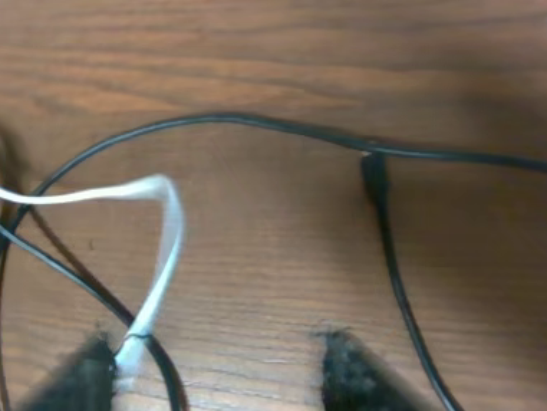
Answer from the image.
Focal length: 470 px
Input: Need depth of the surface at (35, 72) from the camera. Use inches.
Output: 11.7
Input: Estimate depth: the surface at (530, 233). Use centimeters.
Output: 24.1
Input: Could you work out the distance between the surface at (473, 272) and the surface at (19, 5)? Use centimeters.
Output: 33.8
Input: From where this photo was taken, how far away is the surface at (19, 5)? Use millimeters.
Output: 313
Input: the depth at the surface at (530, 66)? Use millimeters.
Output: 264
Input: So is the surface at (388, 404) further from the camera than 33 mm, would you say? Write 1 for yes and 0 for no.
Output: 1
